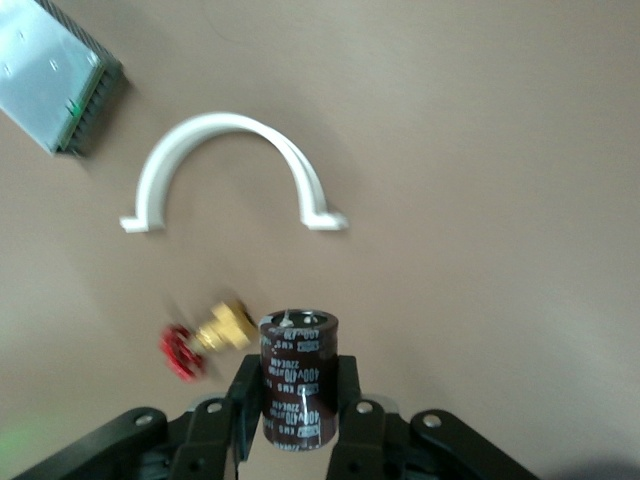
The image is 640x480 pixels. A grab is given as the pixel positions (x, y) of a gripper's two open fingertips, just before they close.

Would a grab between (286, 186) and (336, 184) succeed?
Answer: Yes

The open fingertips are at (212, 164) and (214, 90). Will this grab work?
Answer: Yes

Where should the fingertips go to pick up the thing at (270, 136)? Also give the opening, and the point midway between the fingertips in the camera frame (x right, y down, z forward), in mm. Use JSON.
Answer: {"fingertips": [[227, 104], [229, 143]], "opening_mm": 32, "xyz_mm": [-79, -101, 325]}

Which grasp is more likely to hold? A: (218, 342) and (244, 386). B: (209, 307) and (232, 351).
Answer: B

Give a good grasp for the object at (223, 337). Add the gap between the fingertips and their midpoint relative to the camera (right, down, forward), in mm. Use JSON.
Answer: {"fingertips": [[205, 310], [227, 354]], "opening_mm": 44, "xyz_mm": [-95, 79, 347]}

